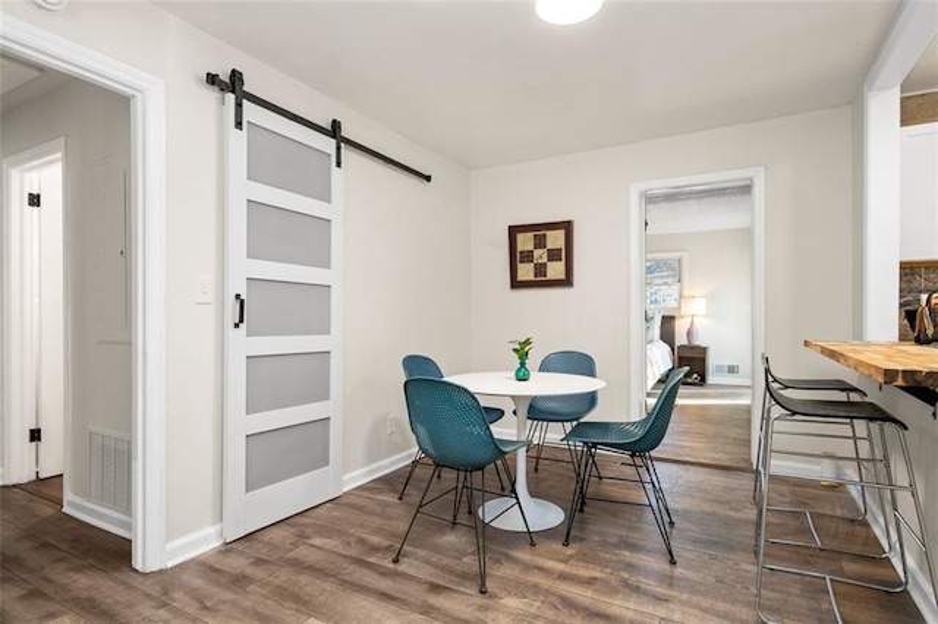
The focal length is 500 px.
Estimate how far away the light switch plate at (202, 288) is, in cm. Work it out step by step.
Opposite edges: (204, 275), (204, 305)
Real size ~ 13.9 cm
Size in the image = 305 - 275 = 30 px
Depth = focal length * real size / size in the image = 500 * 13.9 / 30 = 231.7 cm
